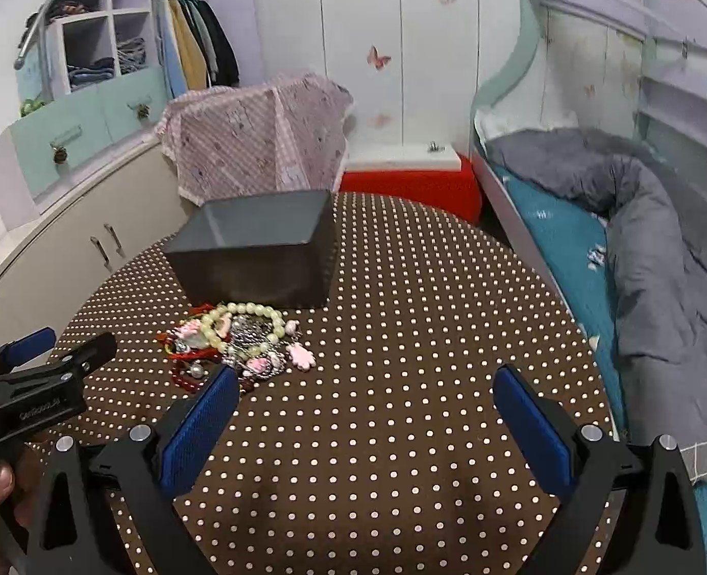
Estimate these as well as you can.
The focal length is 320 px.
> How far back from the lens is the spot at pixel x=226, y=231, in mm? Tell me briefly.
The spot at pixel x=226, y=231 has a depth from the camera of 253 millimetres.
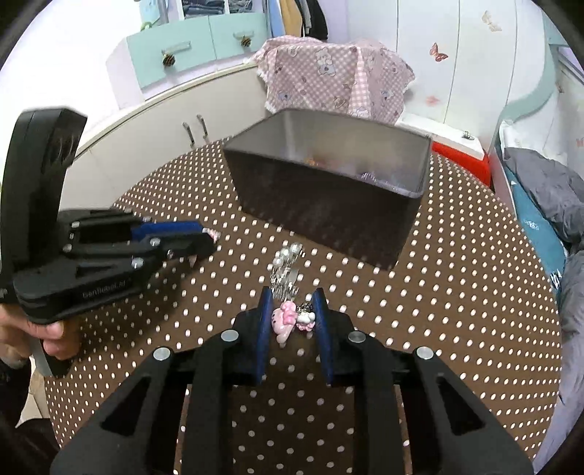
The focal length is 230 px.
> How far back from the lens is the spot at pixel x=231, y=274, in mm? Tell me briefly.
The spot at pixel x=231, y=274 has a depth from the camera of 160 millimetres.
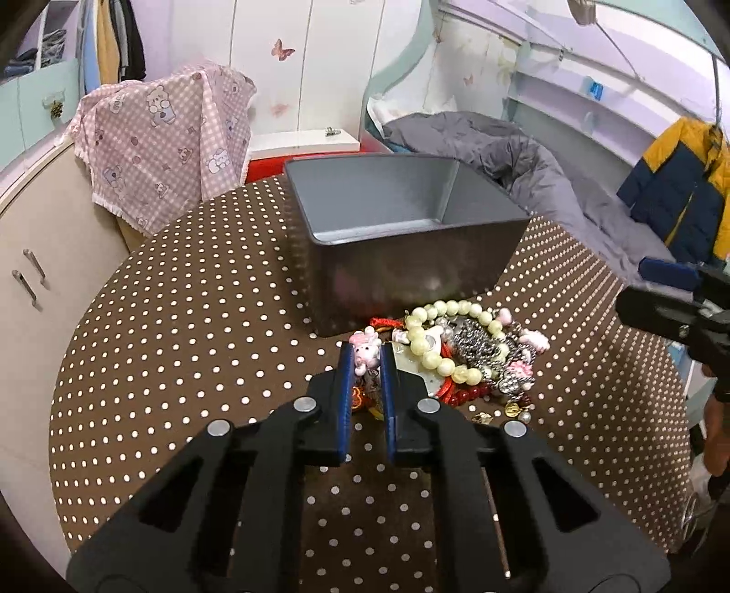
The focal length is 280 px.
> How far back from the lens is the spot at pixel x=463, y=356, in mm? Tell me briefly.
The spot at pixel x=463, y=356 has a depth from the camera of 152 millimetres.
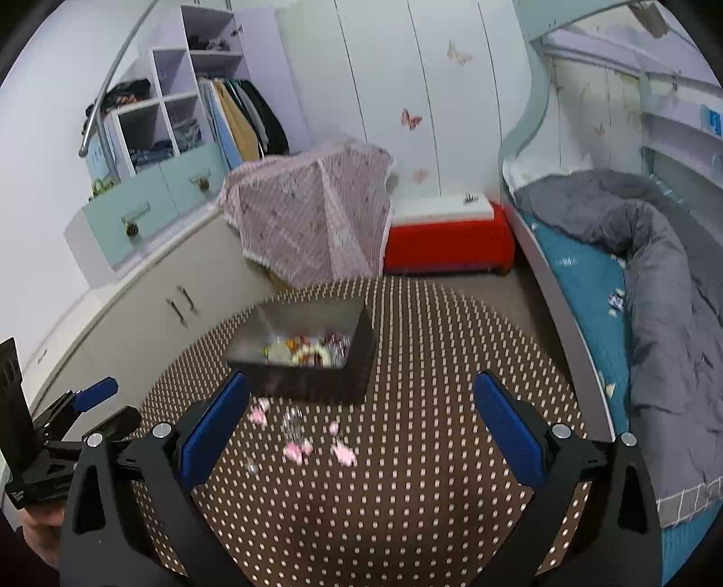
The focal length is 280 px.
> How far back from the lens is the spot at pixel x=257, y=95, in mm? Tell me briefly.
The spot at pixel x=257, y=95 has a depth from the camera of 1180 millimetres.
